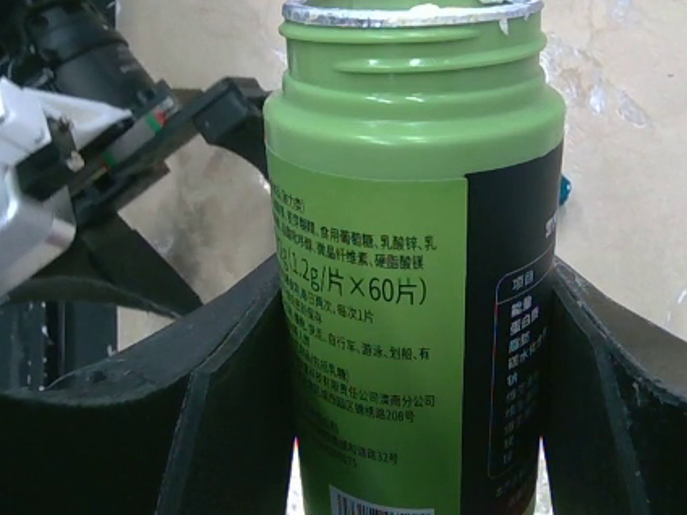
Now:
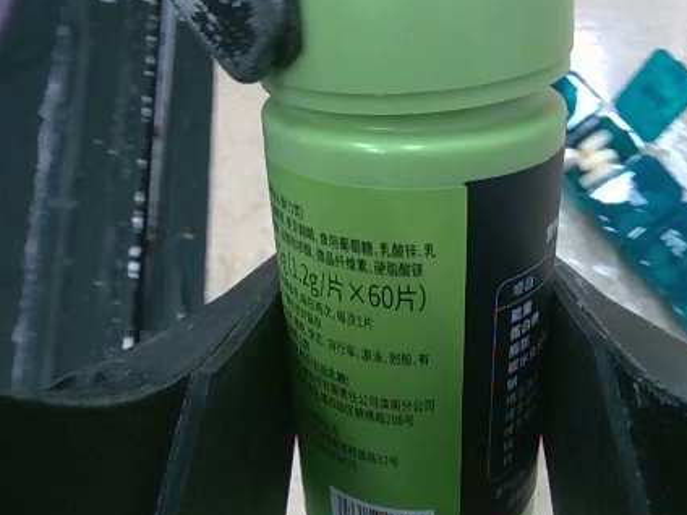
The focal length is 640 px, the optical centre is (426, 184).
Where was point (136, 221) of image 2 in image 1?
hidden
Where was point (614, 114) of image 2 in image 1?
hidden
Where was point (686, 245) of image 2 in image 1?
hidden
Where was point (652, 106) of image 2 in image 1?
hidden
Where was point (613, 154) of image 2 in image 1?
hidden
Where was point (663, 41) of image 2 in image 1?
hidden
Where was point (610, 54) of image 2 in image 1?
hidden
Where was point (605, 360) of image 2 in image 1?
on the gripper
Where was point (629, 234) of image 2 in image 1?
hidden
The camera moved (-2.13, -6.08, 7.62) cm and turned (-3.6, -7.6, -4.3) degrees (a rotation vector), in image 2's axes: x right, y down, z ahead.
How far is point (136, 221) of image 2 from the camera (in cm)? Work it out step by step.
Match in image 1: hidden, so can't triangulate
Depth ≈ 35.5 cm
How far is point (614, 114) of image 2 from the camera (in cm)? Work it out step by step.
Match in image 1: hidden, so can't triangulate
Depth ≈ 30.5 cm
